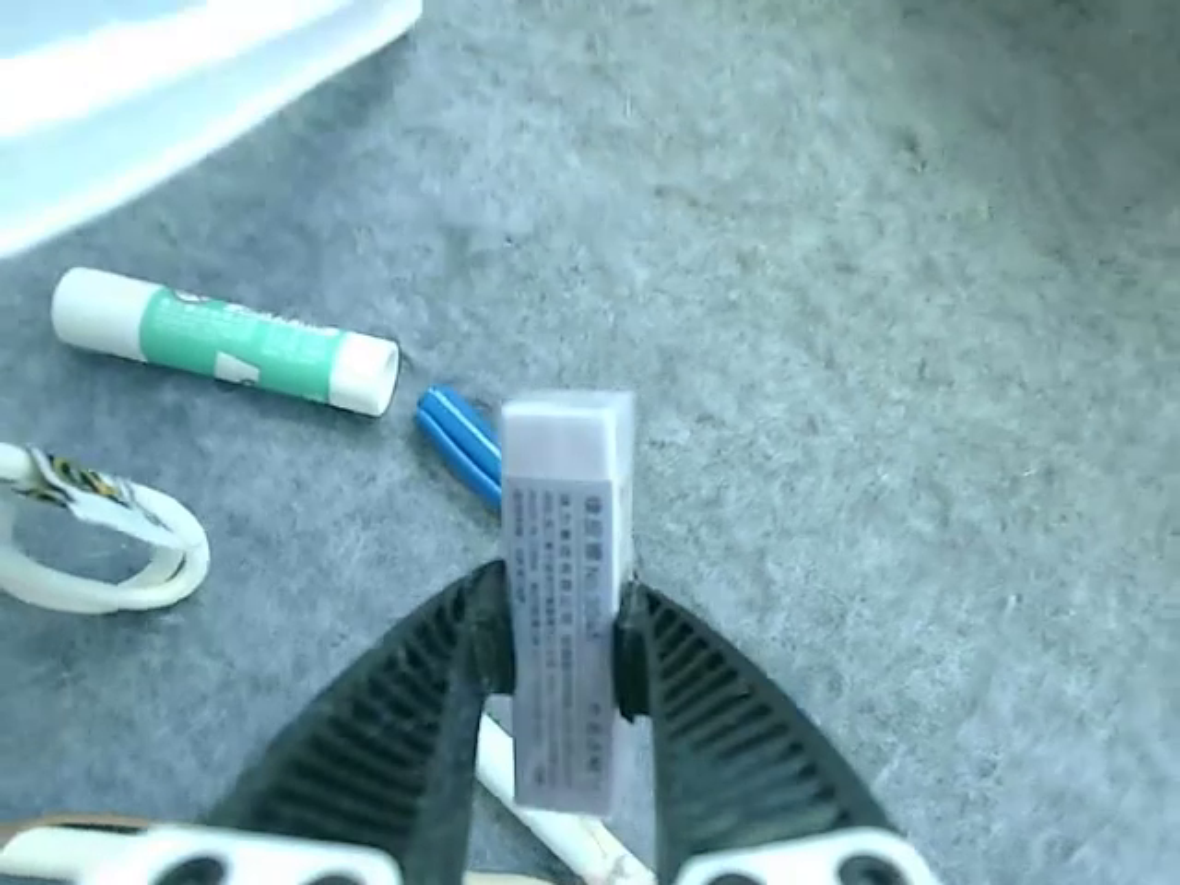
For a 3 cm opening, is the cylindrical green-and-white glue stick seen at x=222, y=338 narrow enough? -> Yes
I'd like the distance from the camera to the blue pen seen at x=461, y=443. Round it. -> The blue pen seen at x=461, y=443 is at a depth of 21 cm.
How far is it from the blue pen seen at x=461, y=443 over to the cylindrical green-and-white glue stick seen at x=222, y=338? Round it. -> The distance separating the blue pen seen at x=461, y=443 and the cylindrical green-and-white glue stick seen at x=222, y=338 is roughly 6 cm.
